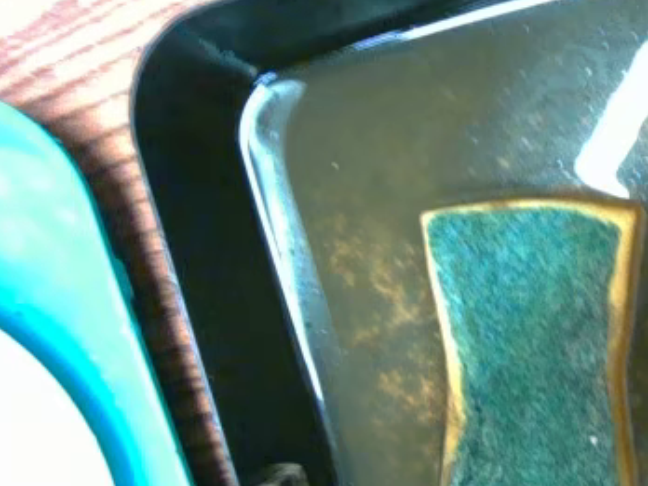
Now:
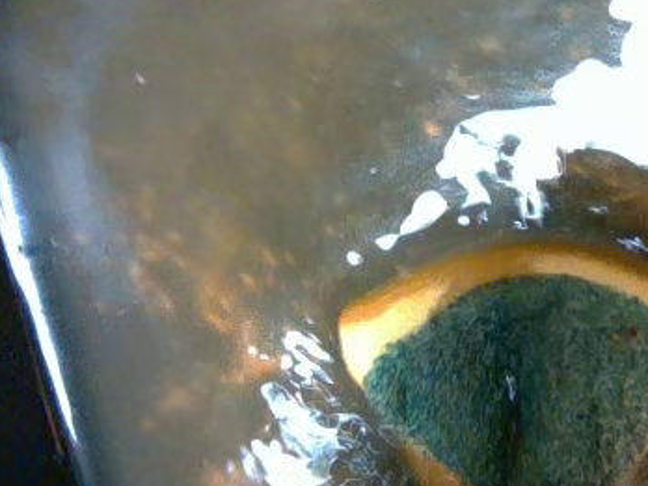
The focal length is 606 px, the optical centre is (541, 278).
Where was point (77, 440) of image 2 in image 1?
[309, 363]
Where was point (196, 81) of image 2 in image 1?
[373, 152]
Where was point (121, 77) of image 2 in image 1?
[331, 152]
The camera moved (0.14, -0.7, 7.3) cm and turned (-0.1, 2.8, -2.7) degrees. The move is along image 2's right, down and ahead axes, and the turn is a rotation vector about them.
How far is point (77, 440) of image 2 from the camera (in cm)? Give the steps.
In image 1: (309, 363)
Lens distortion: too large to triangulate
Depth ≈ 10.4 cm
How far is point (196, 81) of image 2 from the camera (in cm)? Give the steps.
In image 1: (373, 152)
Lens distortion: small
With the camera's turn undone = (373, 152) rotated by (0.1, -2.8, 2.7) degrees = (347, 140)
Shift in x = 347 − 196 = 151 px
Pixels from centre = 347 − 541 = -194 px
Depth = (focal length × move right − pixels from centre × move ahead) / shift = (606 × 0.14 − (-194) × 7.3) / 151 = (84.84 − (-1416.2)) / 151 = 1501.04 / 151 = 9.9 cm
